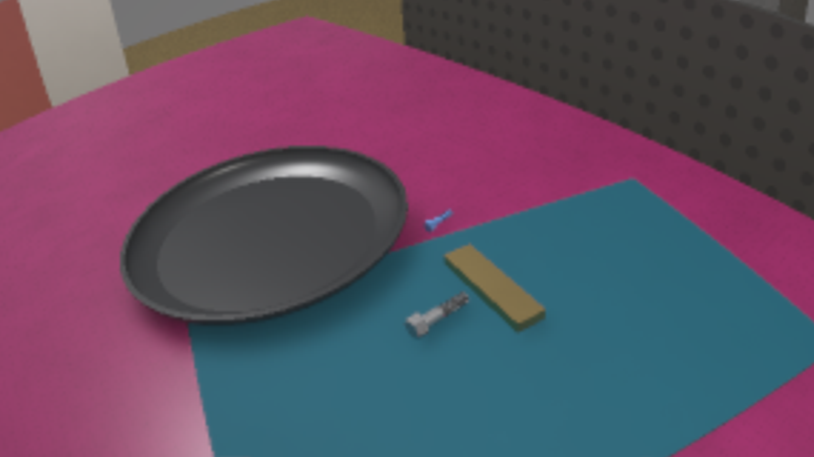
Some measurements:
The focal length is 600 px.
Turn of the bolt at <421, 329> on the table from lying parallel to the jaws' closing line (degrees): 40
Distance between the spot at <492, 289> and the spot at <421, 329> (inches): 2.1
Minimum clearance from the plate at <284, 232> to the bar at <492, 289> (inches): 1.3
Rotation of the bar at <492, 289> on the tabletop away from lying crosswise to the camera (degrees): 60
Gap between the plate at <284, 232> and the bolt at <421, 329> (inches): 1.7
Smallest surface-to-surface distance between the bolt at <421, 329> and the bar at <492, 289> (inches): 0.4
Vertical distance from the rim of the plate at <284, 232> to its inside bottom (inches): 0.6
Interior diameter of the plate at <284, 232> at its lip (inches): 8.3
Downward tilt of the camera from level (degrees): 35
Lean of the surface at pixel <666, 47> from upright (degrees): 0
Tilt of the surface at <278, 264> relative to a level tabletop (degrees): 0
